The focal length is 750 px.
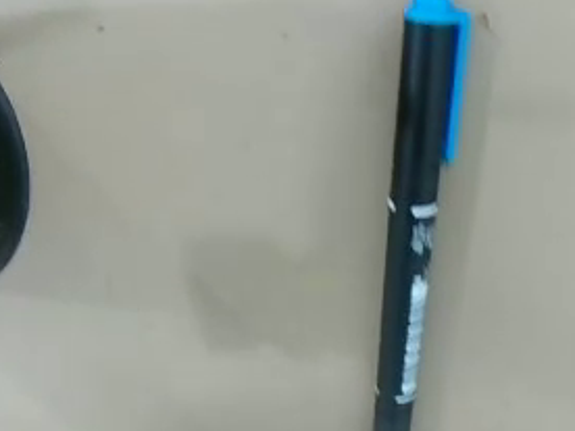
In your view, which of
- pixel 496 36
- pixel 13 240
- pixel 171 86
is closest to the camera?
pixel 496 36

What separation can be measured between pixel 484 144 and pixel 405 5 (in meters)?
0.035

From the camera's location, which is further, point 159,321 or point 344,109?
point 159,321

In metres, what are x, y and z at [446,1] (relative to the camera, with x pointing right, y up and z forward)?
(0.031, 0.044, 0.147)

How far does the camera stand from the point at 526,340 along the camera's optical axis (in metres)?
0.177

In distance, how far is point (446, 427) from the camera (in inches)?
7.58

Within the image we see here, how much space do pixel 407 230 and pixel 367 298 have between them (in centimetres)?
2.7

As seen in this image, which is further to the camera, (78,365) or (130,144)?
(78,365)

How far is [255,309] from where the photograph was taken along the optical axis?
0.633 feet

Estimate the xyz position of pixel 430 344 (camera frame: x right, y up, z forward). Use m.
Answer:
(0.035, -0.032, 0.184)

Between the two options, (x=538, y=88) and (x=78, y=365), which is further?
(x=78, y=365)

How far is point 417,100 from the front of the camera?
0.503 ft

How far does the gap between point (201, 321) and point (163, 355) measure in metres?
0.017

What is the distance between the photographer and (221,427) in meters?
0.211

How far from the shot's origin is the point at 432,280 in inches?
6.96

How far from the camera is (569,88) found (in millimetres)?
151

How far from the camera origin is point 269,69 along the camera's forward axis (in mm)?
167

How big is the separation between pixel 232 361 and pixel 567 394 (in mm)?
89

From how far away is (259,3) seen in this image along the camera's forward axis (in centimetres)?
16.2

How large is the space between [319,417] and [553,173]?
0.092 meters

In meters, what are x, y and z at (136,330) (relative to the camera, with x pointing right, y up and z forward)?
(-0.042, -0.031, 0.205)

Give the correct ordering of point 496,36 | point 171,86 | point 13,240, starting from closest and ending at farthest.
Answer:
point 496,36, point 171,86, point 13,240
